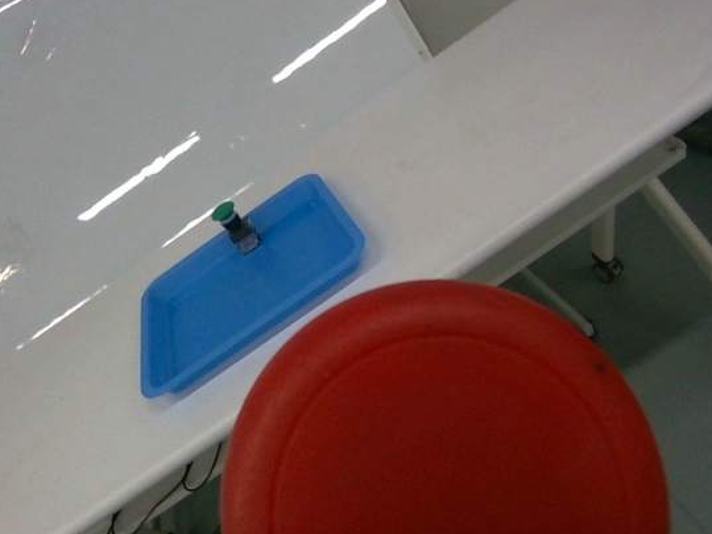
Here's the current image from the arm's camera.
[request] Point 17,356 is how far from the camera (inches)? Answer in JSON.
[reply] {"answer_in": 35.4}
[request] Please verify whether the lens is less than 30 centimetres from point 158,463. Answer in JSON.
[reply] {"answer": false}
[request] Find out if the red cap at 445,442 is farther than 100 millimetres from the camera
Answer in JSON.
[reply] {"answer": false}
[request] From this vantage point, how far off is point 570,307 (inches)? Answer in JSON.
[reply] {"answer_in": 50.1}
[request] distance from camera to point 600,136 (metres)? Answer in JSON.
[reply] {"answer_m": 0.564}
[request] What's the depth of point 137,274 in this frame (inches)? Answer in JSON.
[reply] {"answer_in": 35.4}
